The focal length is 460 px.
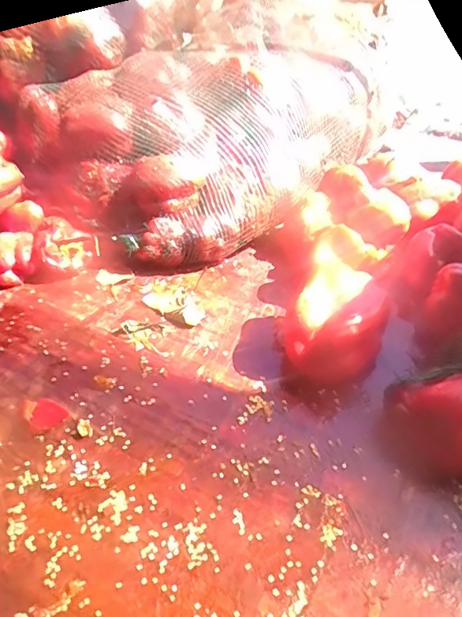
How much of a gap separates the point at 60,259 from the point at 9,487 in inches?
12.31

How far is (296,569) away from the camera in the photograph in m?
0.35

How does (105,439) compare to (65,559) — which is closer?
(65,559)

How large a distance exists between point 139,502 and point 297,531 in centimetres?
13.3

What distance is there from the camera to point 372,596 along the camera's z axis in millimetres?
335

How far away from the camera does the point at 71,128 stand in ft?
1.99

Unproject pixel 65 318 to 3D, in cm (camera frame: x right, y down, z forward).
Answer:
(-20.4, 1.2, 56.7)

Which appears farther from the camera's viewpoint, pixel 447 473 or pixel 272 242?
pixel 272 242

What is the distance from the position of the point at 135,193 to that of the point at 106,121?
10.8 cm

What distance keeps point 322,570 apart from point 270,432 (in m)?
0.13

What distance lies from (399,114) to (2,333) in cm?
91.5

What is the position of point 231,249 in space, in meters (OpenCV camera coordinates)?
(0.001, -0.082, 0.639)

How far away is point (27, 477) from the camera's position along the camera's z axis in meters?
0.41

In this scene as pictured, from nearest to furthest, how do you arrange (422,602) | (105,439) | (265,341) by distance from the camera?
1. (422,602)
2. (105,439)
3. (265,341)

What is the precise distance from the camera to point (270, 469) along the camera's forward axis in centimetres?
41.3

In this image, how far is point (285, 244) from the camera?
2.149ft

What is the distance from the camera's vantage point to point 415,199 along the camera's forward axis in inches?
26.05

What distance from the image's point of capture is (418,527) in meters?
0.37

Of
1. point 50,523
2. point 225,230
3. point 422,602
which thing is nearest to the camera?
point 422,602

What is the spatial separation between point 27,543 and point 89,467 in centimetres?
7.3

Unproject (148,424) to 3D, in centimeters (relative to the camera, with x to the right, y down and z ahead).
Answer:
(-8.1, 11.4, 45.0)

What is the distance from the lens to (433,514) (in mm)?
381

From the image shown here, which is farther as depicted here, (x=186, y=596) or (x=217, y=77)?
(x=217, y=77)
